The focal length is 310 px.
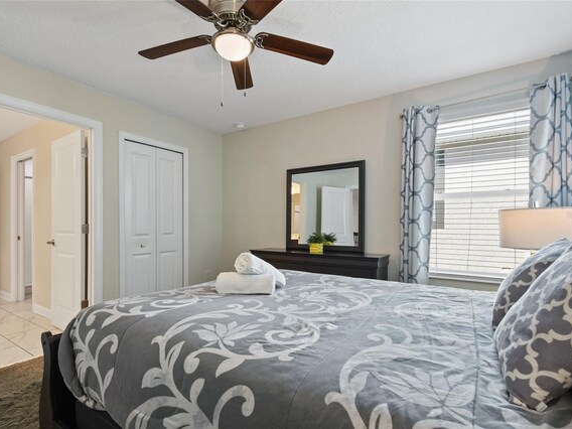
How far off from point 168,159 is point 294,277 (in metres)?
2.57

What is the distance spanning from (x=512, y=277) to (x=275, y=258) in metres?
2.53

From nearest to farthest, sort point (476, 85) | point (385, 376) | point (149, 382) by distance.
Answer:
point (385, 376), point (149, 382), point (476, 85)

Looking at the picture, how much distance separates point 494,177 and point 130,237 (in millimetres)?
3748

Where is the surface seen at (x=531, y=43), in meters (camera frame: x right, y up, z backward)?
(1.86, 1.29, -2.39)

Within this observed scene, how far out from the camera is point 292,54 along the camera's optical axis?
6.49 feet

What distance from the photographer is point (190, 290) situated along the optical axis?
1820 millimetres

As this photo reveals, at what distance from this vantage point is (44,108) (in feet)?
8.89

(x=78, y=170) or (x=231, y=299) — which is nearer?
(x=231, y=299)

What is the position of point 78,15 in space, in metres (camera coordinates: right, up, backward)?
(-1.38, 1.32, -2.03)

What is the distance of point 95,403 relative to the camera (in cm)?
124

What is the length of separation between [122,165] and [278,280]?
247 centimetres

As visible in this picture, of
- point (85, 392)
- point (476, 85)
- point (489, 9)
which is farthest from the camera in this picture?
point (476, 85)

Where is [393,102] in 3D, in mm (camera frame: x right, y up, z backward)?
(1124, 1179, -3283)

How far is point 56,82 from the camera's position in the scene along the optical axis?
2795mm

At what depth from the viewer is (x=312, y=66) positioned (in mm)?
2704

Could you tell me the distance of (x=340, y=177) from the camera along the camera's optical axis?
11.9ft

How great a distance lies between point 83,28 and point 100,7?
12.0 inches

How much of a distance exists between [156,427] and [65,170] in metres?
3.35

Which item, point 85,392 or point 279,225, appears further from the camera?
point 279,225

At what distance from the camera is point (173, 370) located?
3.26 ft

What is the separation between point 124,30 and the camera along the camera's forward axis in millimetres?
2186
